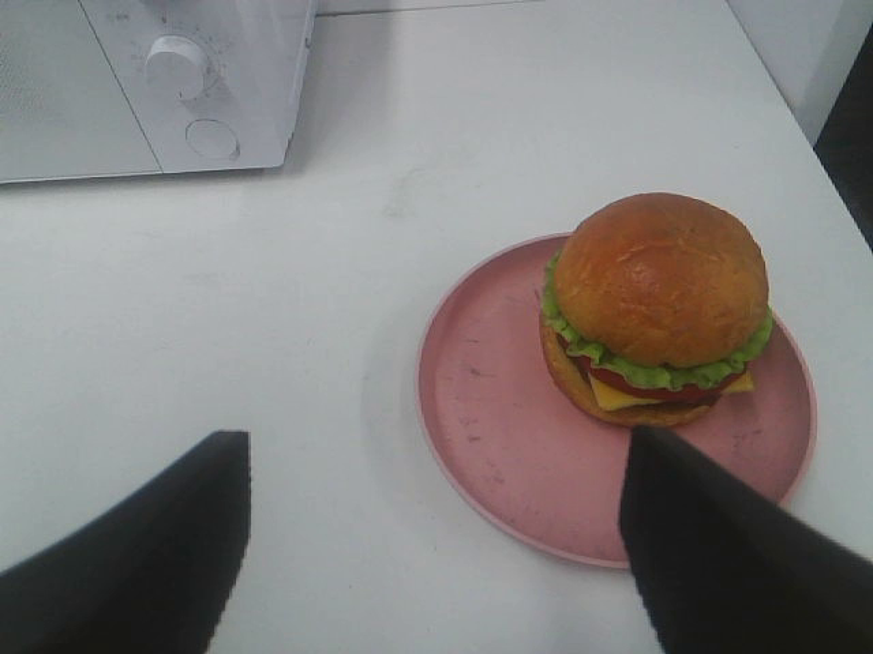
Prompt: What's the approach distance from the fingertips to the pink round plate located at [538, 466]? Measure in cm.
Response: About 20.0 cm, forward only.

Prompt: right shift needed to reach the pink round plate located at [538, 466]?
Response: yes

